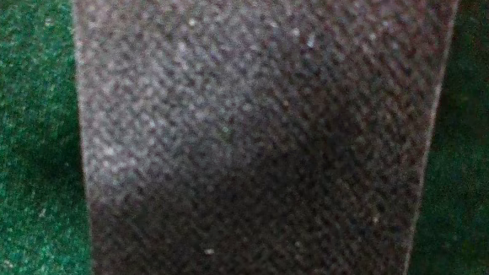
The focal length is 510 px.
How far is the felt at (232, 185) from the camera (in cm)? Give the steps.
Actual size: about 5.4 cm
Edges: (85, 185), (422, 185)
Size in the image = 422 - 85 = 337 px
Distance from the camera = focal length * actual size / size in the image = 510 * 5.4 / 337 = 8.2 cm
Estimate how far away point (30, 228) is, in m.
0.126
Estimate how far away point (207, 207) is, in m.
0.085
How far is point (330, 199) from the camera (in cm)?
8.4
